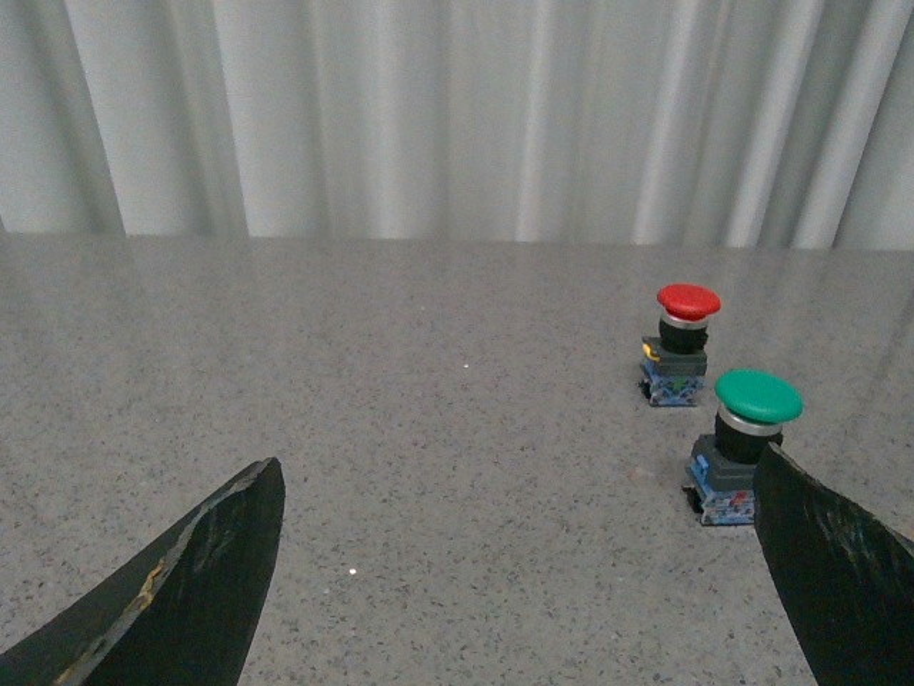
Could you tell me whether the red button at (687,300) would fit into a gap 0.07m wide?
yes
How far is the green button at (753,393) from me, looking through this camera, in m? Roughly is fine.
0.26m
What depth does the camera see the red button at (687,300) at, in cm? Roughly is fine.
35cm
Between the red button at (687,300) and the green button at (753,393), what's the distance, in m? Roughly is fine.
0.10m
